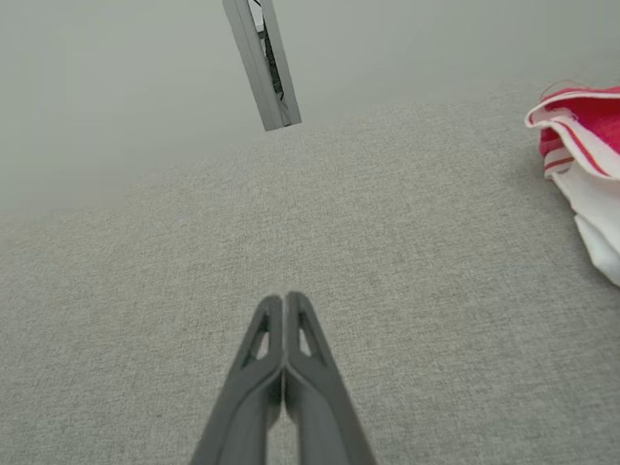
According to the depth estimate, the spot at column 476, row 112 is 33.4 centimeters from the camera.
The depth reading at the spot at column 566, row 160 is 23.1 centimeters.
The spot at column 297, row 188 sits 29.2 centimeters from the camera.
